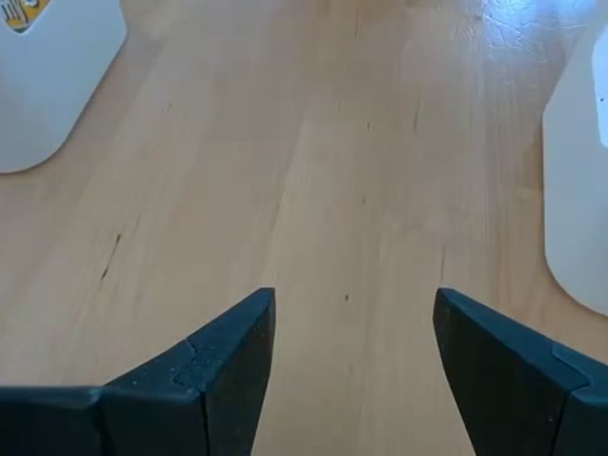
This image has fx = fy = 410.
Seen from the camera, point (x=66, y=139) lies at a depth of 21.3 centimetres.
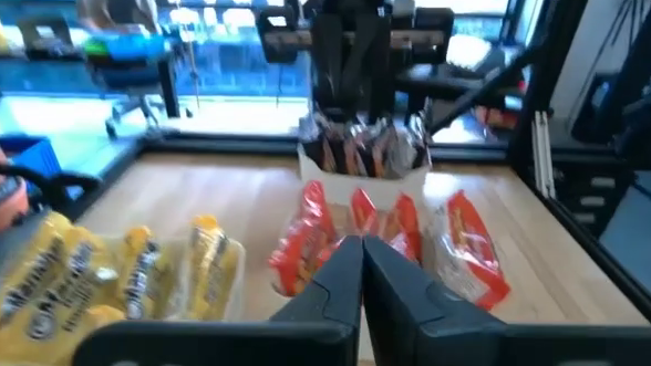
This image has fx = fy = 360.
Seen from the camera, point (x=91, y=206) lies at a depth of 53.7 centimetres.
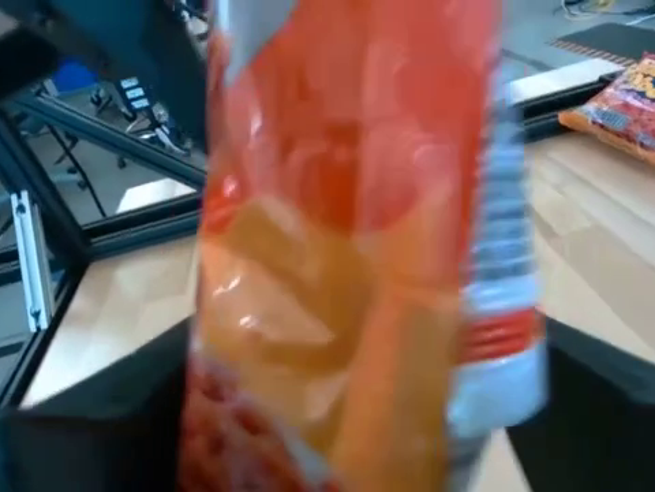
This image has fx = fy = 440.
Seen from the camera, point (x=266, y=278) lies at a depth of 6.6 centimetres.
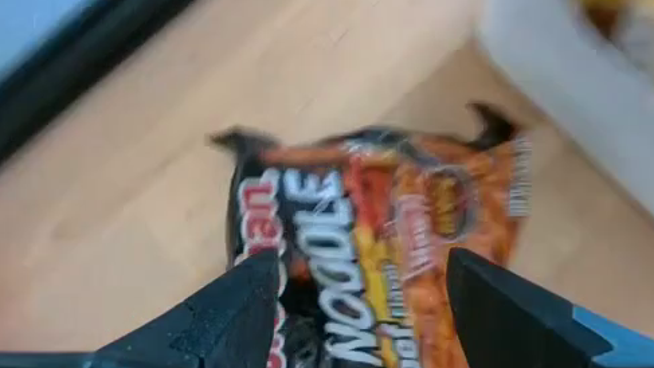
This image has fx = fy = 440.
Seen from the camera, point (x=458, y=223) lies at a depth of 15.5 centimetres.
